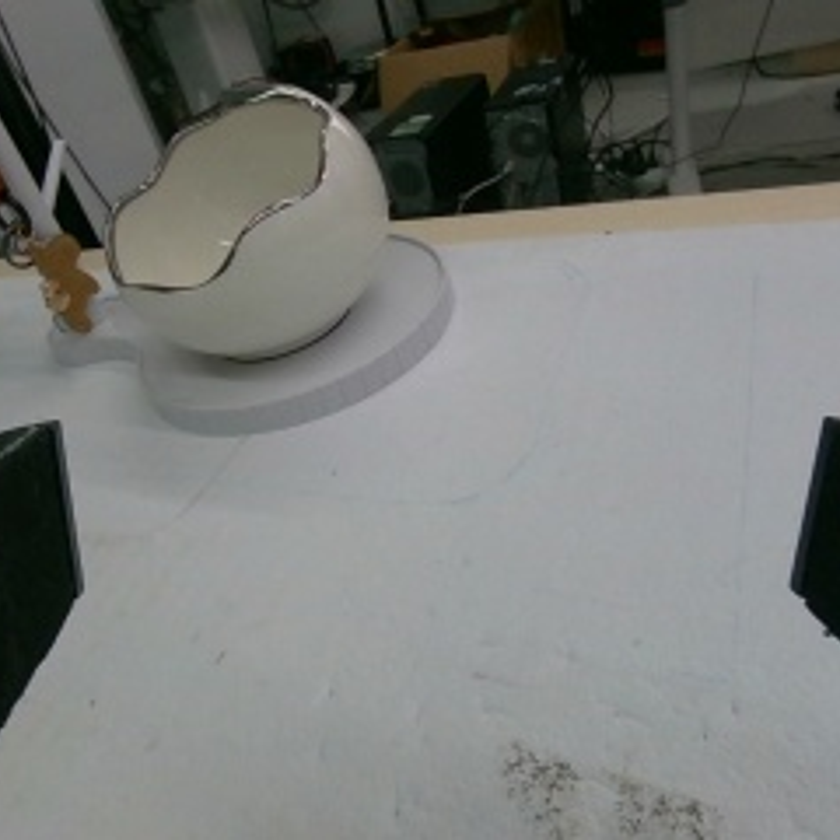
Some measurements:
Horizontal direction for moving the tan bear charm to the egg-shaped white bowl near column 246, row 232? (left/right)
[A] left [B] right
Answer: B
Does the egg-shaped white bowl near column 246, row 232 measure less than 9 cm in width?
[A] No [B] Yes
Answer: A
